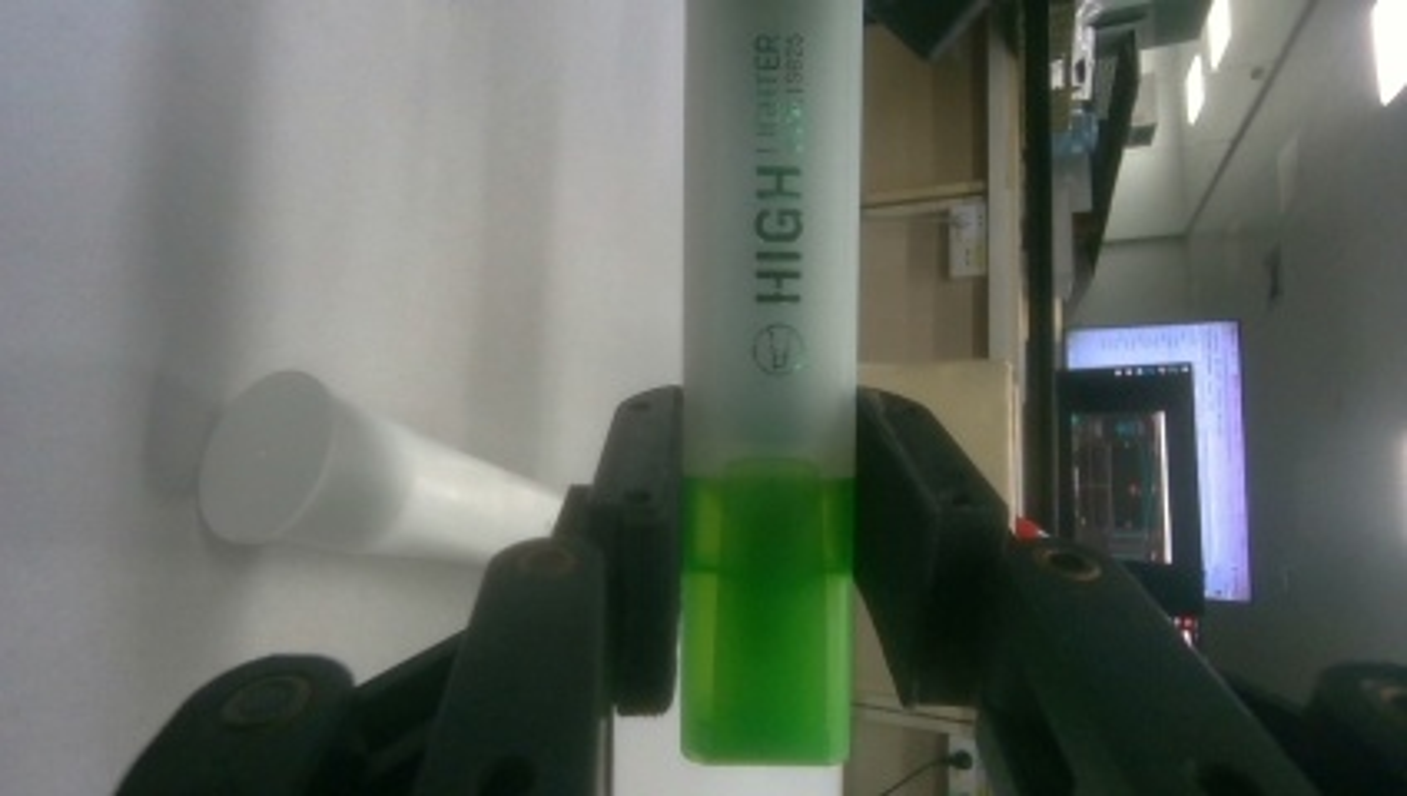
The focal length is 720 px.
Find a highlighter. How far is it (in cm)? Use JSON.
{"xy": [774, 48], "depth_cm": 7.9}
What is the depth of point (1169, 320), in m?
3.675
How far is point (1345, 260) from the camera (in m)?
3.009
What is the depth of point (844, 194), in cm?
8.1
